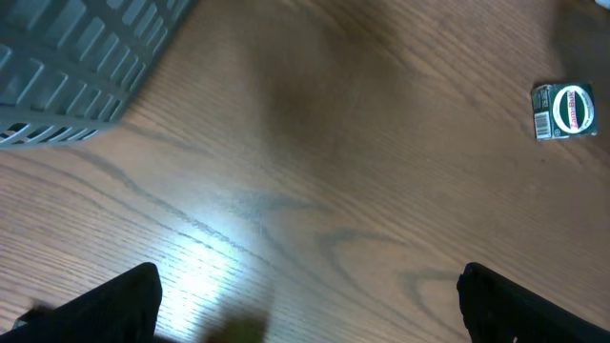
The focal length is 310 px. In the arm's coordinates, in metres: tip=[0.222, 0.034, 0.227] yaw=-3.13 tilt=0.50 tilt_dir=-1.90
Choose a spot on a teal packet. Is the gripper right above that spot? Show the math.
Teal packet: at (562, 101)
Going straight down, the gripper lands at: (267, 205)
Offset right in the image ≈ 0.338 m
Offset up in the image ≈ 0.120 m
Image right, in the arm's axes = (cos(yaw), sin(yaw)) = (cos(-3.13), sin(-3.13)) = (-1.000, -0.012)
Image up, in the arm's axes = (-sin(yaw), cos(yaw)) = (0.012, -1.000)
Move = offset right × image right + offset up × image up = 0.338 × (-1.000, -0.012) + 0.120 × (0.012, -1.000) = (-0.337, -0.124) m
New position = tip + move = (0.222, 0.034) + (-0.337, -0.124) = (-0.115, -0.090) m
Length of the move = √((-0.337)² + (-0.124)²) = 0.359 m
Lined up (within 0.02 m)? 0.359 ≥ 0.02, so no
